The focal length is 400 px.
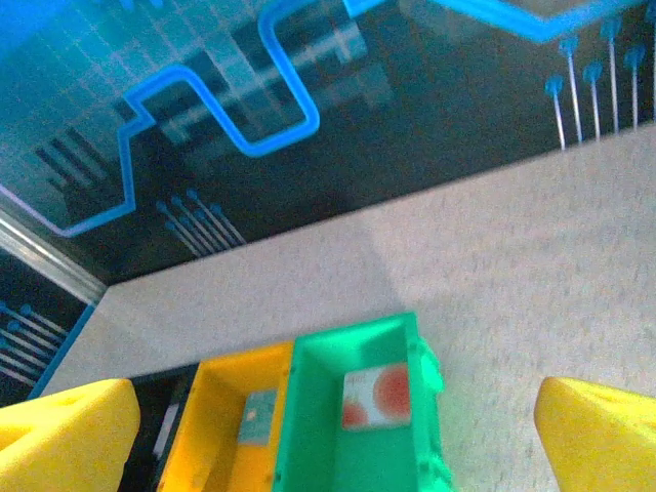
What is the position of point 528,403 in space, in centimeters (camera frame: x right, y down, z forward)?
(16.0, 12.3, 32.0)

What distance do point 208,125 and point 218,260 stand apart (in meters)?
0.254

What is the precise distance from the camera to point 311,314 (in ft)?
1.680

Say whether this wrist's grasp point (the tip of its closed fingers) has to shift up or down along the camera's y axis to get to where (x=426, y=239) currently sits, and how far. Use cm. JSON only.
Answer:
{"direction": "up", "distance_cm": 4.8}

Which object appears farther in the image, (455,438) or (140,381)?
(140,381)

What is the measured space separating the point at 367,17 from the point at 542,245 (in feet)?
0.988

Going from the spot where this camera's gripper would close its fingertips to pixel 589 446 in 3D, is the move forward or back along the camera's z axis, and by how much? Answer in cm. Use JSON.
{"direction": "back", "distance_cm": 1.8}

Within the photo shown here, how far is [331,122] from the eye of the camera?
1.697 feet

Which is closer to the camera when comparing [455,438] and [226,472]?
[455,438]

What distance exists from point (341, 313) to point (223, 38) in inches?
13.84

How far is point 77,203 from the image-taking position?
71.6 centimetres

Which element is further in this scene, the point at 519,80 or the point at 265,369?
the point at 519,80

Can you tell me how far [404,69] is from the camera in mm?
454

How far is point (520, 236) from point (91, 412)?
437mm

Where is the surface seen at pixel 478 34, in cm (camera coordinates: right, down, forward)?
(15.6, -22.6, 41.6)

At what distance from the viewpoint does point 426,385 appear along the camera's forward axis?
0.316 meters

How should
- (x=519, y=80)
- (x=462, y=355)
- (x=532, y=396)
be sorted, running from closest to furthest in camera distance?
(x=532, y=396) < (x=462, y=355) < (x=519, y=80)

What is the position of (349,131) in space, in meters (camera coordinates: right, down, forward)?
(0.025, -0.154, 0.522)

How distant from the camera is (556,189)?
449mm

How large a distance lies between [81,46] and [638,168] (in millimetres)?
662

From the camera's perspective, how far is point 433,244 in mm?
486

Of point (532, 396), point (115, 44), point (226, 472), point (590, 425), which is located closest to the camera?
point (590, 425)

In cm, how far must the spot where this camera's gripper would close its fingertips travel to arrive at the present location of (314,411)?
28.5

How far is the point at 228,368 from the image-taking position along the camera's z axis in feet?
1.372

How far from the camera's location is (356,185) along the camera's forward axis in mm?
581

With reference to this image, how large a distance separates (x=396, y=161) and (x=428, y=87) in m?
0.107

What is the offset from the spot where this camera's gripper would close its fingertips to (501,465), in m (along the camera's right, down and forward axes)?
(0.129, 0.129, 0.208)
